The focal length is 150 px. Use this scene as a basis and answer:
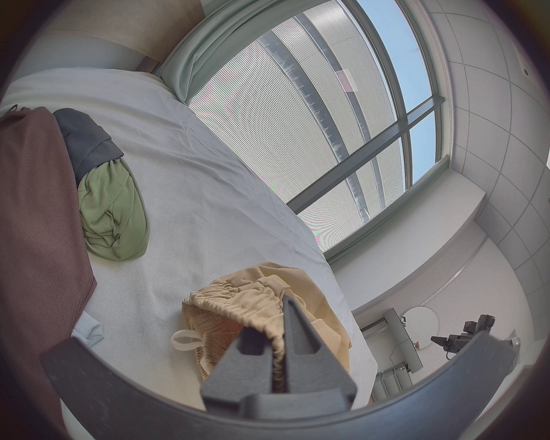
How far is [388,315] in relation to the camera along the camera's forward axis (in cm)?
153.9

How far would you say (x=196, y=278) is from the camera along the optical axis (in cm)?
21.0

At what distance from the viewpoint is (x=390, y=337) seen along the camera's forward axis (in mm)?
1516

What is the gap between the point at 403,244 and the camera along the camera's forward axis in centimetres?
158.2

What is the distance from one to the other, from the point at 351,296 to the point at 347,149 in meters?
1.765

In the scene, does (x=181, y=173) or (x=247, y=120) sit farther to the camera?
(x=247, y=120)

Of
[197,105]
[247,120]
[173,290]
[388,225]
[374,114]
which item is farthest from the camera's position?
[388,225]

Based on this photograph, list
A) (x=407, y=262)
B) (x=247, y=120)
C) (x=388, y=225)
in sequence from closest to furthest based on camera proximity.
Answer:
(x=247, y=120) < (x=407, y=262) < (x=388, y=225)

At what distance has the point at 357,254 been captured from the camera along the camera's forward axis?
6.265ft

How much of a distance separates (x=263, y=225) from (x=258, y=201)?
0.176m

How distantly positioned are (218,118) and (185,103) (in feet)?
0.825

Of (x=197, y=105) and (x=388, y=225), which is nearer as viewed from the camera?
(x=197, y=105)

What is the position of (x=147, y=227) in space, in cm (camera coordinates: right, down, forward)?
(-18.0, 1.0, 17.1)

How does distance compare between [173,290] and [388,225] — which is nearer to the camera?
[173,290]

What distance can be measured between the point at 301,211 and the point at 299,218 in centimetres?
8.6

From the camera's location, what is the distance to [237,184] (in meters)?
0.620

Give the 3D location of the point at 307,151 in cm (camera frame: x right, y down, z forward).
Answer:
(29.7, -61.9, 124.9)

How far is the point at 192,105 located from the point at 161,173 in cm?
88.9

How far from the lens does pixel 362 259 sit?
183.6 cm

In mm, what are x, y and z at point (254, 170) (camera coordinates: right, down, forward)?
(-170, -427, 1237)

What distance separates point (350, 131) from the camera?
1192mm

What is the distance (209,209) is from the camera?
348 millimetres

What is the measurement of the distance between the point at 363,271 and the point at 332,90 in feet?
6.755
